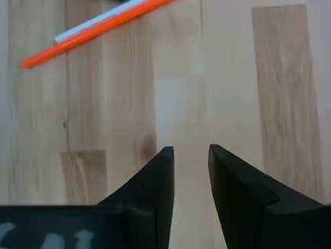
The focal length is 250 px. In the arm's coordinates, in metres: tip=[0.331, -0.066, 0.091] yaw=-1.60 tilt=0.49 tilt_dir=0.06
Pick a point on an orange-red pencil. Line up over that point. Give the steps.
Orange-red pencil: at (104, 23)
Spot straight below the gripper: (185, 151)
Offset right in the picture ≈ -0.069 m
Offset up in the picture ≈ 0.112 m
Picture right, in the arm's axes = (cos(yaw), sin(yaw)) = (cos(-1.60), sin(-1.60)) = (-0.029, -1.000)
Picture up, in the arm's axes = (-sin(yaw), cos(yaw)) = (1.000, -0.029)
Move = offset right · picture right + offset up · picture up = -0.069 · (-0.029, -1.000) + 0.112 · (1.000, -0.029) = (0.114, 0.066) m
Target = tip + move = (0.331, -0.066) + (0.114, 0.066) = (0.445, 0.000) m
Distance to move = √(0.114² + 0.066²) = 0.132 m
Lined up before moving (within 0.02 m)? 0.132 ≥ 0.02, so no
